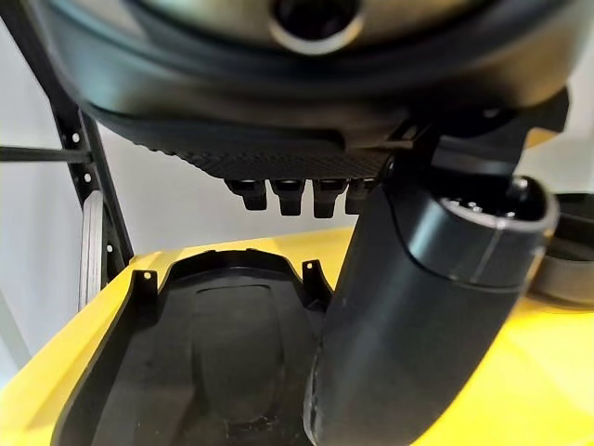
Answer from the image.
The spot at pixel (415, 42) sits 4.0 centimetres from the camera.
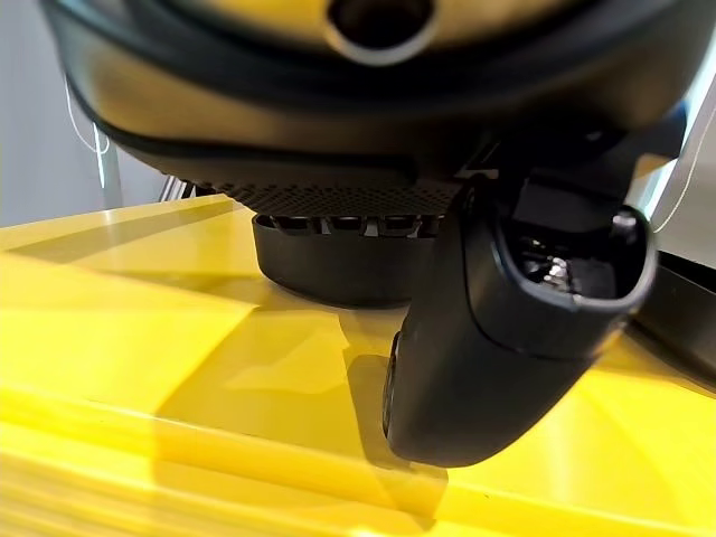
The spot at pixel (157, 225) sits 27.3 centimetres from the camera.
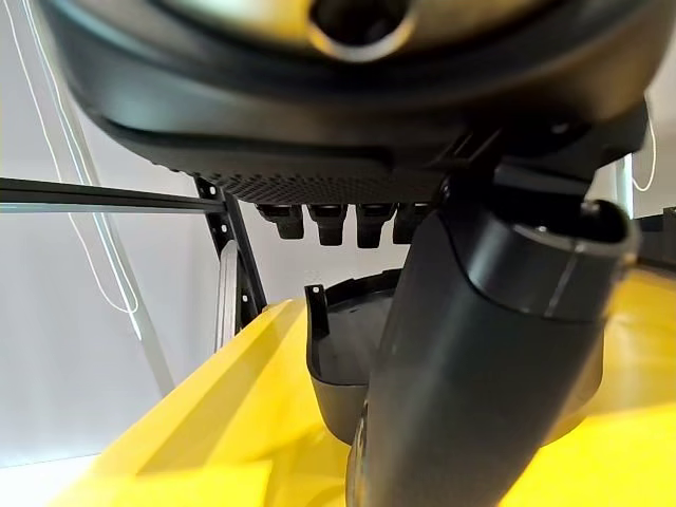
The spot at pixel (318, 72) sits 4.4 centimetres from the camera.
